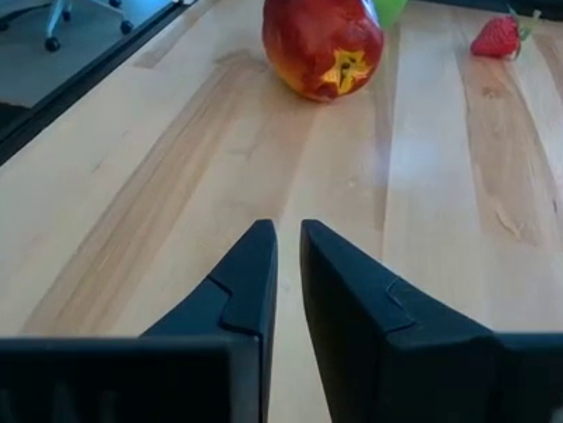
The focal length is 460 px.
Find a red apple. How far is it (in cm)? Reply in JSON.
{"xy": [323, 38], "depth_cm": 26.0}
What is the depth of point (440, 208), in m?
0.218
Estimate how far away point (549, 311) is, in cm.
17.5
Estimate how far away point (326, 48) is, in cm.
26.1
